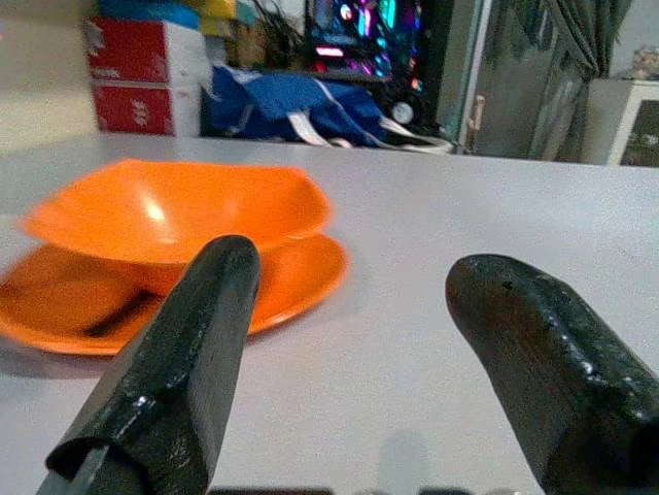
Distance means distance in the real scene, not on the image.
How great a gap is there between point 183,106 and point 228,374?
0.813 m

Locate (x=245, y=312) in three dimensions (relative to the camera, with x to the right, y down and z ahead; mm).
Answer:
(-19, 16, 94)

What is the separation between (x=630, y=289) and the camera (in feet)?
1.014

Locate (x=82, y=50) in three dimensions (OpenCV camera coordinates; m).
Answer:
(-0.435, -0.339, 0.735)

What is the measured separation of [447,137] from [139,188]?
0.855 m

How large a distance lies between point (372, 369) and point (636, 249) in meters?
0.322

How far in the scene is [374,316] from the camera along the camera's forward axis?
0.255 metres

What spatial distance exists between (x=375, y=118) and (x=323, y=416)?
2.619 feet

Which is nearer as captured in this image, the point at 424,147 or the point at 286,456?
the point at 286,456

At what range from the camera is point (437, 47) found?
111.4 centimetres

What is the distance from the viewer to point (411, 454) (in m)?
0.168

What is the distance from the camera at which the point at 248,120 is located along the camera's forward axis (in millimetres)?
829

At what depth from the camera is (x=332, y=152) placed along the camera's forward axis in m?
0.729

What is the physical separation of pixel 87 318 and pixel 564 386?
0.241m

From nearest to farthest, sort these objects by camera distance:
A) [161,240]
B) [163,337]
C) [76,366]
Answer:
[163,337], [76,366], [161,240]

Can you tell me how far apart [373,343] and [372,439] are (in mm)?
63

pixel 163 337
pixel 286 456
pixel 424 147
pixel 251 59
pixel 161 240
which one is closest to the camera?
pixel 163 337

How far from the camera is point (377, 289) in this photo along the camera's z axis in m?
0.285

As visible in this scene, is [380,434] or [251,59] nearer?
[380,434]

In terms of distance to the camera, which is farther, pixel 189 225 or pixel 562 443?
pixel 189 225

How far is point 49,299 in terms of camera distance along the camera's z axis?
9.47 inches

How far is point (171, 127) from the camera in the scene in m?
0.774

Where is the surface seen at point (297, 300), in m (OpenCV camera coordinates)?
(-0.019, 0.035, 0.252)
